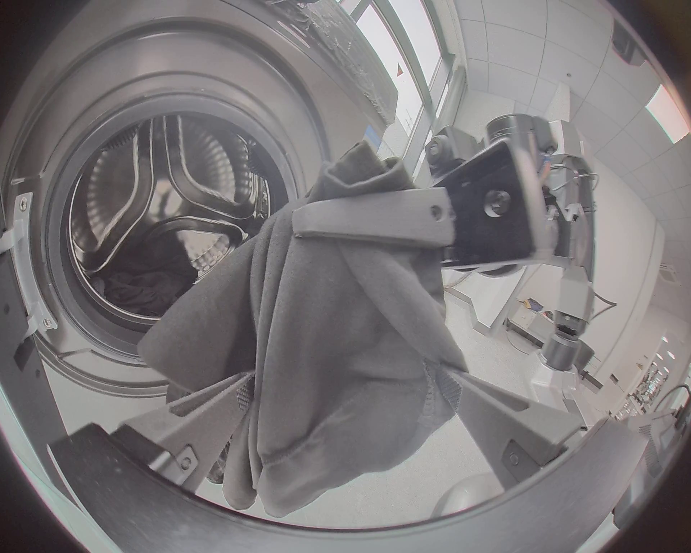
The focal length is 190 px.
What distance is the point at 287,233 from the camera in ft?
0.259

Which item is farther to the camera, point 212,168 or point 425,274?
point 212,168

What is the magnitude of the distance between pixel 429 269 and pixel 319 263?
0.051 m

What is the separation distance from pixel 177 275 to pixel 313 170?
368 mm

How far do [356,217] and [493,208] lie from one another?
61 mm

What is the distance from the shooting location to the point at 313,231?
7.3cm

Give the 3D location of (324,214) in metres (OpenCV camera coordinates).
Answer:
(-0.008, -0.025, 0.073)

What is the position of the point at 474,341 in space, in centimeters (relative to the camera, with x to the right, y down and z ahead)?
(119.6, 61.0, 145.7)

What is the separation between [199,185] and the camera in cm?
33.0

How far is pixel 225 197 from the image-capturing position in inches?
16.16

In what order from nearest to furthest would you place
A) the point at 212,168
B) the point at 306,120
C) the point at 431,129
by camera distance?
the point at 306,120 < the point at 212,168 < the point at 431,129

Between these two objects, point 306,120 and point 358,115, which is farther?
point 358,115

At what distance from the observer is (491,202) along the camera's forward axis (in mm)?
65

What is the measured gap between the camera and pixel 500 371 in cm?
125.5

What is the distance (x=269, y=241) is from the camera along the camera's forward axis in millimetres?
83

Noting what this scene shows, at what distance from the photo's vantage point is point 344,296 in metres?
0.082

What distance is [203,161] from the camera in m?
0.311

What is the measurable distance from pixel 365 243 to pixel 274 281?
43mm

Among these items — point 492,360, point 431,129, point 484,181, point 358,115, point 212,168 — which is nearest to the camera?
point 484,181

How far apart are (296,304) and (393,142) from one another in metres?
1.842

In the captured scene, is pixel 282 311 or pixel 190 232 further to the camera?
pixel 190 232

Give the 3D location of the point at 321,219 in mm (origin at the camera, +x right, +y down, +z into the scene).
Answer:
(-9, -23, 73)

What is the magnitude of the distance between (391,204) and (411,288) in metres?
0.036
